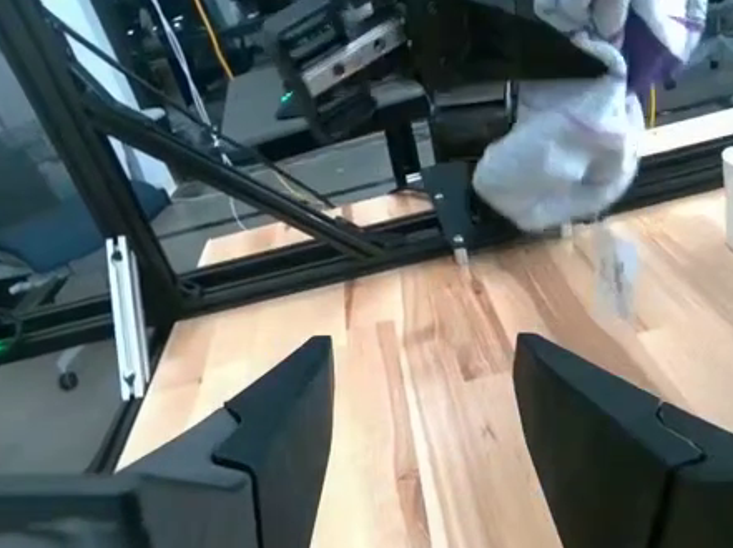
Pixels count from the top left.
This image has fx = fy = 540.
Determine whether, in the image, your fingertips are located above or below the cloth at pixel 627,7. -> Below
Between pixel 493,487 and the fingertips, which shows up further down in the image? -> Pixel 493,487
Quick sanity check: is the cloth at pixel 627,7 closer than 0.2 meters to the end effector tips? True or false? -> True
